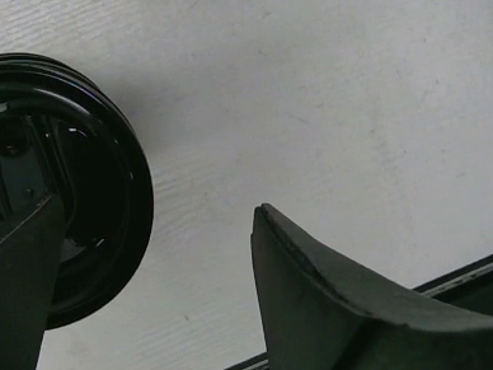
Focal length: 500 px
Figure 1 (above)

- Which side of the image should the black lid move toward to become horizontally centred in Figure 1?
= right
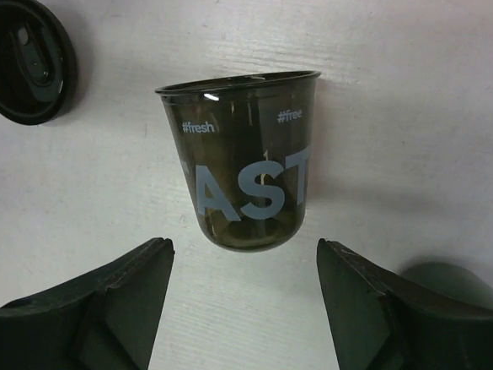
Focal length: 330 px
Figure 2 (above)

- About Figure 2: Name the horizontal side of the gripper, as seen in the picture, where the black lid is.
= left
